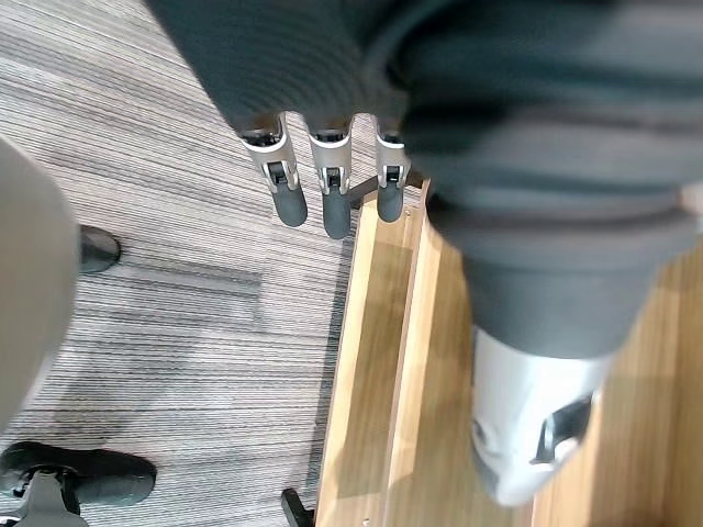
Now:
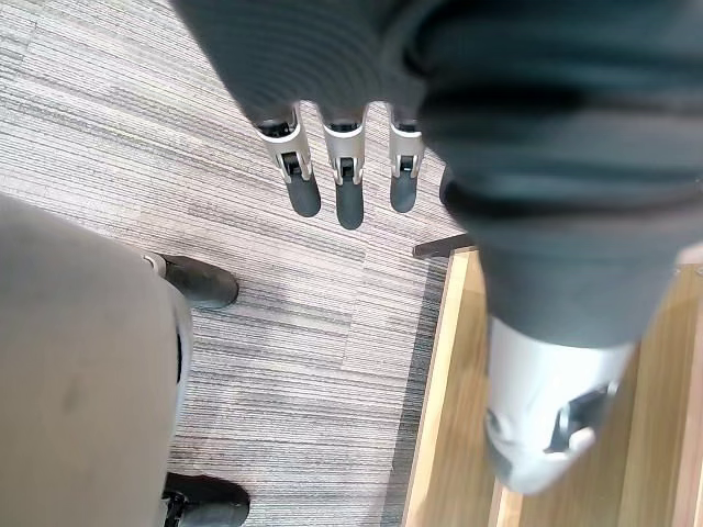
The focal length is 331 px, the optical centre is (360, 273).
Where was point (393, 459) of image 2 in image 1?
[316, 417]
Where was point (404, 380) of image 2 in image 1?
[324, 338]
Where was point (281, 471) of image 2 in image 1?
[191, 439]
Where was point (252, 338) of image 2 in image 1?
[143, 302]
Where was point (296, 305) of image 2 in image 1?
[193, 265]
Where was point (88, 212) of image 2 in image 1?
out of view
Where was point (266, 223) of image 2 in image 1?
[148, 173]
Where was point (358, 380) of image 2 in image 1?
[273, 341]
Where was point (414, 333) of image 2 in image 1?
[333, 290]
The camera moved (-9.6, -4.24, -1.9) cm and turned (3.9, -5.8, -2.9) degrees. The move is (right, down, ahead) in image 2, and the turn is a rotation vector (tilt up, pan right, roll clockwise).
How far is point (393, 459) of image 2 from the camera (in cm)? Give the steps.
In image 1: (316, 417)
Lens distortion: small
Corrected for the turn = (316, 417) rotated by (-3.9, 5.8, 2.9) degrees = (341, 441)
Shift in x = 341 - 393 = -52 px
Pixels from centre = 341 - 360 = -19 px
Depth = (focal length · move right - pixels from centre · move ahead) / shift = (331 · (-9.6) - (-19) · (-1.9)) / (-52) = (-3177.6 - 36.1) / (-52) = -3213.7 / (-52) = 61.8 cm
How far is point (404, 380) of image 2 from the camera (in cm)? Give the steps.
In image 1: (324, 338)
Lens distortion: small
Corrected for the turn = (324, 338) rotated by (-3.9, 5.8, 2.9) degrees = (354, 360)
Shift in x = 354 - 404 = -50 px
Pixels from centre = 354 - 360 = -6 px
Depth = (focal length · move right - pixels from centre · move ahead) / shift = (331 · (-9.6) - (-6) · (-1.9)) / (-50) = (-3177.6 - 11.4) / (-50) = -3189 / (-50) = 63.8 cm
